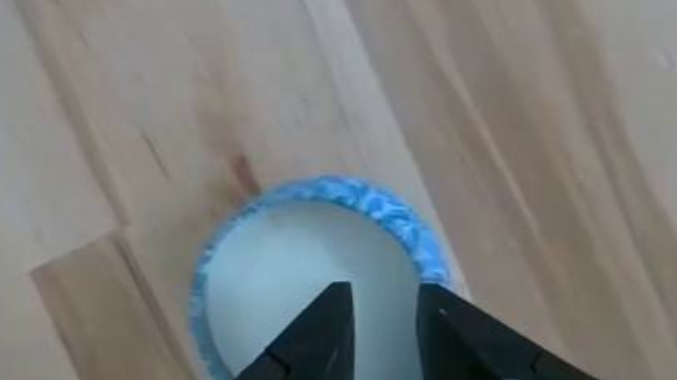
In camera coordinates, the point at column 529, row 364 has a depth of 6.9 centimeters.
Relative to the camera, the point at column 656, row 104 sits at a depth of 13.3 centimeters.
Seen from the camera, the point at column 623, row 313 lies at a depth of 13.9 centimeters.
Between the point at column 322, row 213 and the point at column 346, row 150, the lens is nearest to the point at column 322, row 213.
